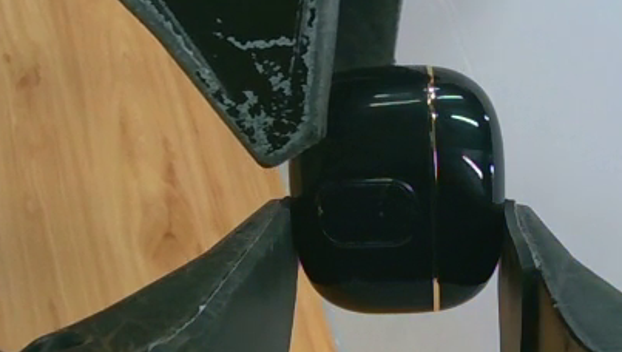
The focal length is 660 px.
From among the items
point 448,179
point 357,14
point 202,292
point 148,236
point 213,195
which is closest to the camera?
point 202,292

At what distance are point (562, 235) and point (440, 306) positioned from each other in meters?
0.414

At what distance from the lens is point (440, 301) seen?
136mm

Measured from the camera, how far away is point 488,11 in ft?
1.799

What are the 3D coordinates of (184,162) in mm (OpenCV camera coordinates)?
(-108, -12, 610)

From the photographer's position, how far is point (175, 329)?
0.084 m

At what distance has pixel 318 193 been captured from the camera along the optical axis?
0.433 ft

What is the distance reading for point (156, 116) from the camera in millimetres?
607

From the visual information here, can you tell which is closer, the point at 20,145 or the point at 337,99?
the point at 337,99

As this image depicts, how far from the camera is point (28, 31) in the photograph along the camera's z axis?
547 mm

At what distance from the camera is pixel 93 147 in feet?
1.798

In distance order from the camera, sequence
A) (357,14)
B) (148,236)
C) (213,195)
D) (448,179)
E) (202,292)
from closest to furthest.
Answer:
(202,292), (448,179), (357,14), (148,236), (213,195)

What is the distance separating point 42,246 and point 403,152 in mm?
414

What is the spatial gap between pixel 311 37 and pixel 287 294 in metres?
0.058

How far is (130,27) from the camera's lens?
2.059ft

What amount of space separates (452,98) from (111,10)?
547 mm

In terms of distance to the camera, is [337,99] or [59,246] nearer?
[337,99]

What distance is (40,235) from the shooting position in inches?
19.30

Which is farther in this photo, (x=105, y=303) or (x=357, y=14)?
(x=105, y=303)

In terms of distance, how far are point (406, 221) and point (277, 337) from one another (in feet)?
0.109

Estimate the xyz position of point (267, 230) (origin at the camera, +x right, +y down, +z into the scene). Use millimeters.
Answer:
(-8, 10, 128)

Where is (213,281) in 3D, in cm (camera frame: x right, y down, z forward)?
(-1.4, 1.6, 10.3)
